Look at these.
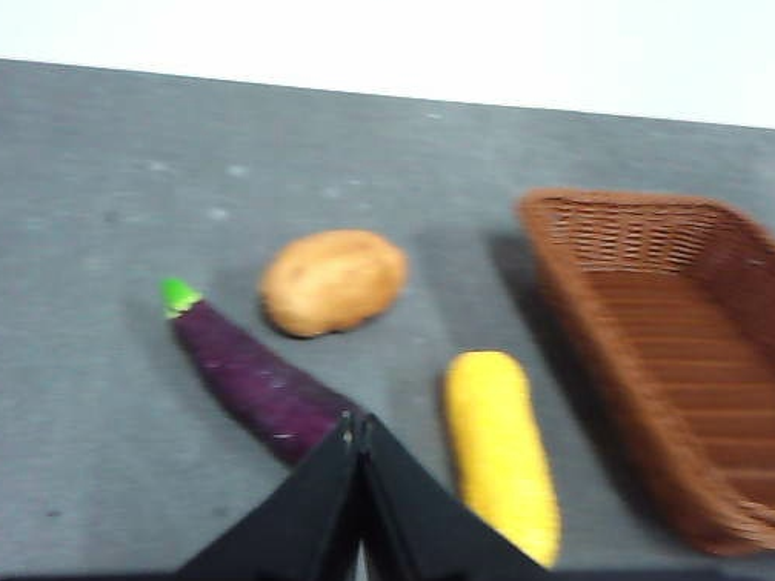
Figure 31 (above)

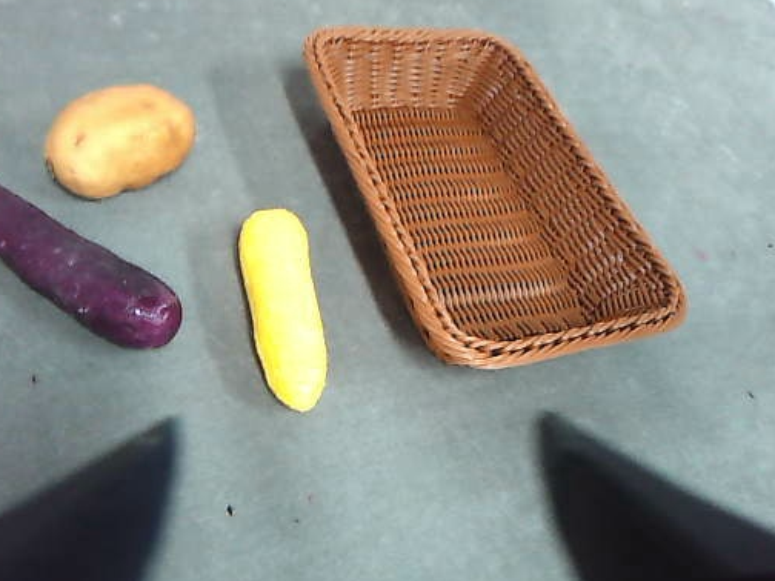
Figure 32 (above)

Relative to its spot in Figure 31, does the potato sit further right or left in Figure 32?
left
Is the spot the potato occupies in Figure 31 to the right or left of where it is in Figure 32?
right
